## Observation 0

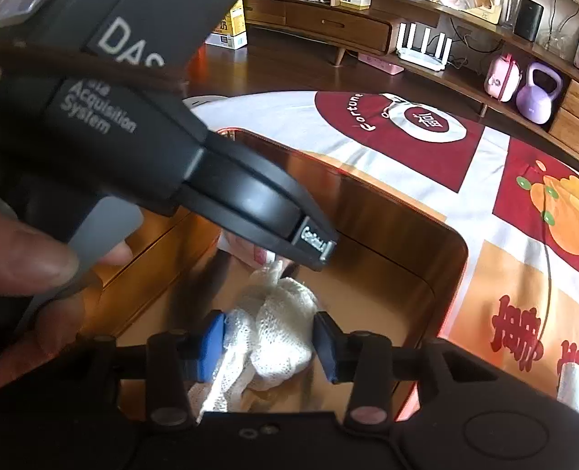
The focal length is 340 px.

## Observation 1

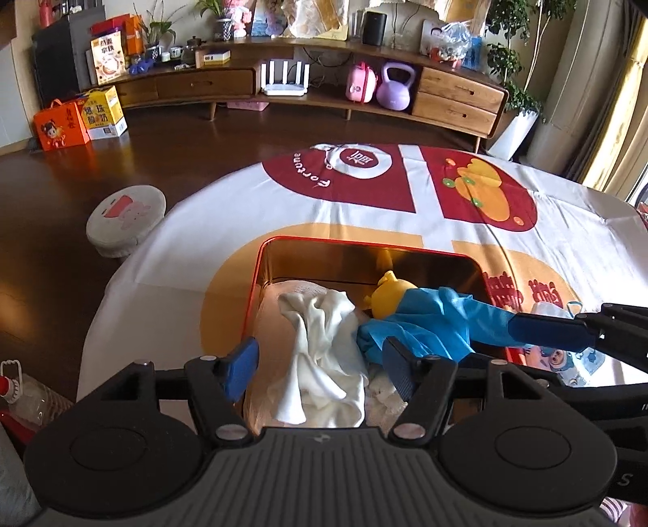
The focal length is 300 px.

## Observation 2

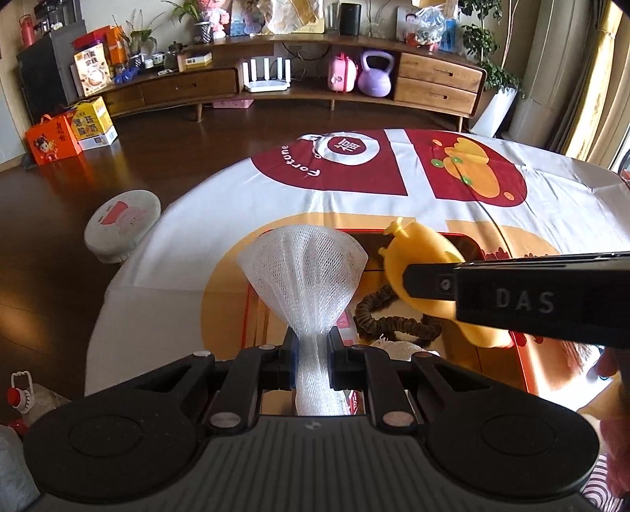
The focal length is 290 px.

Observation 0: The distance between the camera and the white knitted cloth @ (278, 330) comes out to 12.9 centimeters.
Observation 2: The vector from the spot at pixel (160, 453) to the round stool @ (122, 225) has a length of 87.9 centimeters.
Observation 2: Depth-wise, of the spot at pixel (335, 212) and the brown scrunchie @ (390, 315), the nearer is the brown scrunchie @ (390, 315).
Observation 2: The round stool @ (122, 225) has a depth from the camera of 73.3 centimeters.
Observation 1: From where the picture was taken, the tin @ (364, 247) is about 23.9 centimeters away.
